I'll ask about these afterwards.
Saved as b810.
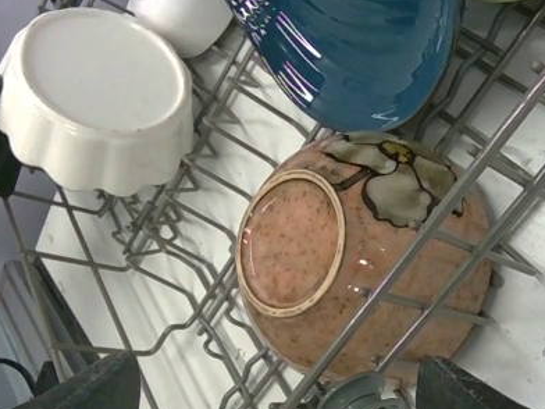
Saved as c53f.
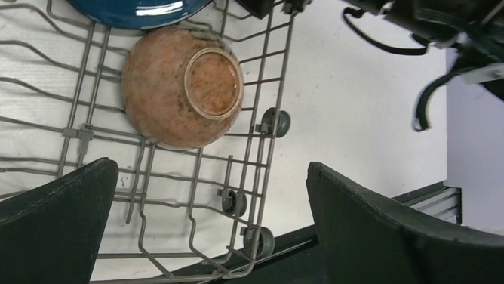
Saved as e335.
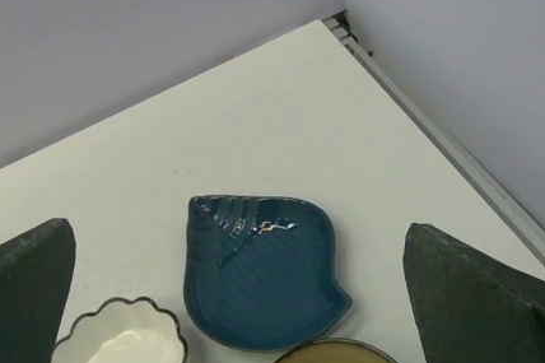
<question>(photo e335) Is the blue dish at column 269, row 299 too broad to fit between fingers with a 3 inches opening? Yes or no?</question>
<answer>yes</answer>
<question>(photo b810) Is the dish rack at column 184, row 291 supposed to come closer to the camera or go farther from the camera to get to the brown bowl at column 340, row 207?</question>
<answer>closer</answer>
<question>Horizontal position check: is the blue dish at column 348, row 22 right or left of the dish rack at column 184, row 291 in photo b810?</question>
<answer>right</answer>
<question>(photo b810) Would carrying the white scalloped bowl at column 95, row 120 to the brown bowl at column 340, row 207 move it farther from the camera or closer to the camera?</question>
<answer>closer</answer>
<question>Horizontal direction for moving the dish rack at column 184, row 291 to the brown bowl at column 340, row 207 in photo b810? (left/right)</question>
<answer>right</answer>
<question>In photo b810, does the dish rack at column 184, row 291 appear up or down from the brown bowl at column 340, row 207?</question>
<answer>down</answer>
